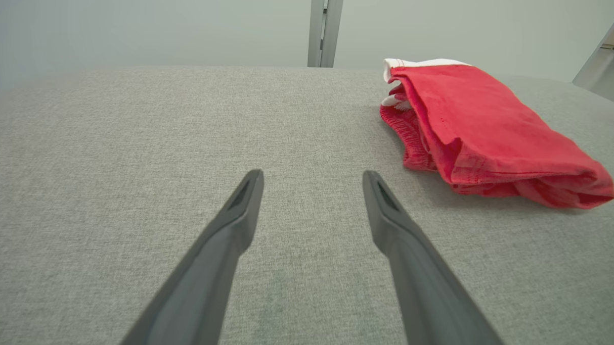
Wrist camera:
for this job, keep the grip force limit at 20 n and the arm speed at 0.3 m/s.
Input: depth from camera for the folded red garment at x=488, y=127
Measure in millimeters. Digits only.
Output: 180
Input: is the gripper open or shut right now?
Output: open
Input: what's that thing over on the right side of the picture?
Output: it's a piece of red fabric with some white on it, maybe a garment.
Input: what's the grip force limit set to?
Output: 20 n
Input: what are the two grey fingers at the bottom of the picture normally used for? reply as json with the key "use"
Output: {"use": "gripping and picking up objects"}
